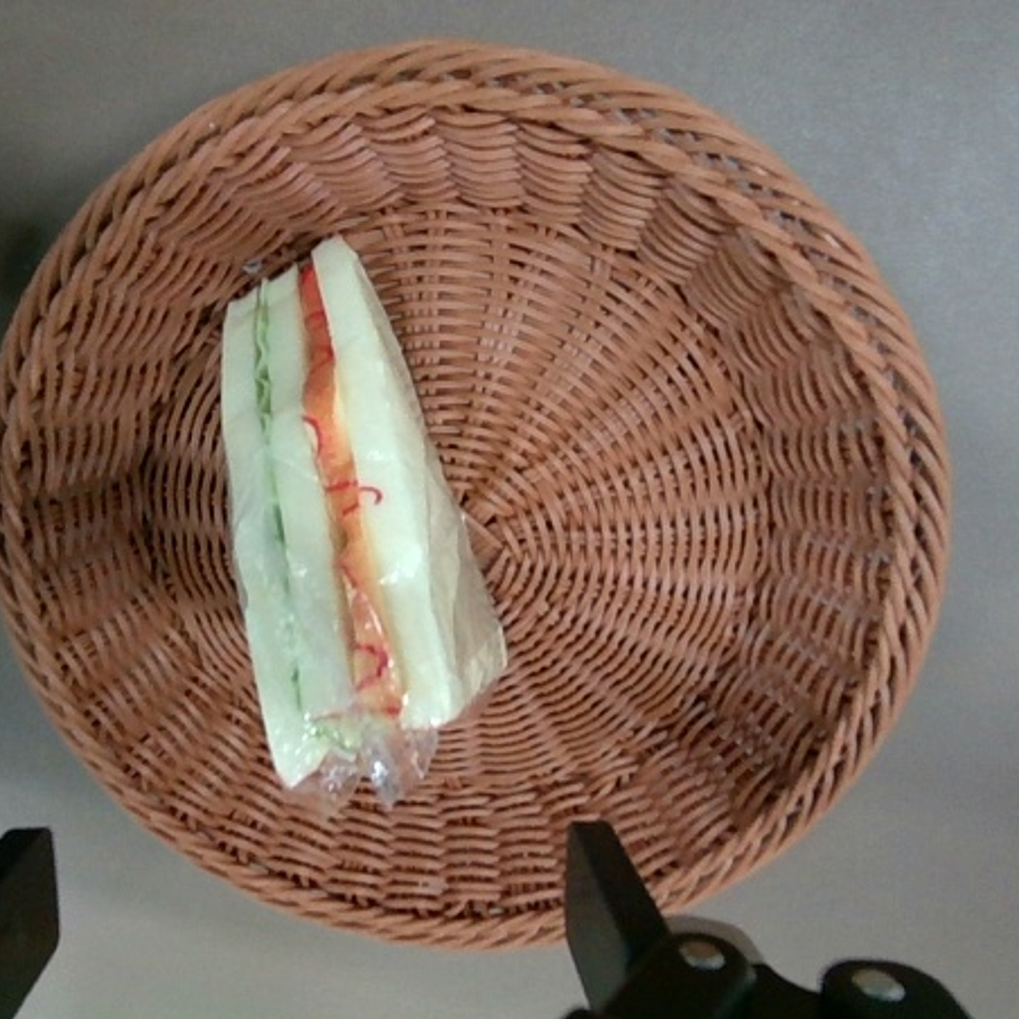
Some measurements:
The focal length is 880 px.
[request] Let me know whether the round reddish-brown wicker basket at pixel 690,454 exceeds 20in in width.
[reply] Nope
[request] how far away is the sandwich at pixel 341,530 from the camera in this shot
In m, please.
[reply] Close to 0.217m.
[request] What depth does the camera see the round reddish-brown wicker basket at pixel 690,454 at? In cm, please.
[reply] 27.9cm from the camera.
